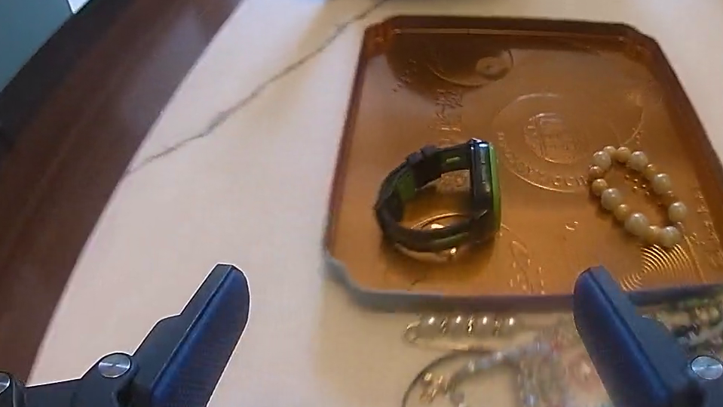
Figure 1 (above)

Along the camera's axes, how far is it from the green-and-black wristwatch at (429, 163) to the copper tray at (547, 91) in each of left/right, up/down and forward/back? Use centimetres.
right 9.3 cm, up 5.0 cm and forward 8.1 cm
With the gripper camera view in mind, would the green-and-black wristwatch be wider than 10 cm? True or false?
false
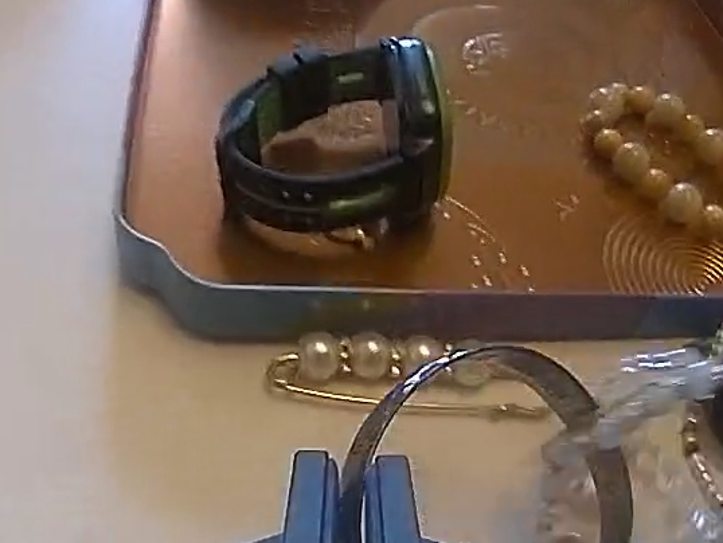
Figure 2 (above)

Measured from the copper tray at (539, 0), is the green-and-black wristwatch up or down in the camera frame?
down
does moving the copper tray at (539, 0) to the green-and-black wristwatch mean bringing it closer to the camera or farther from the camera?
closer
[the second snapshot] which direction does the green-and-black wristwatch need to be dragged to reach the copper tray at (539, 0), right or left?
right
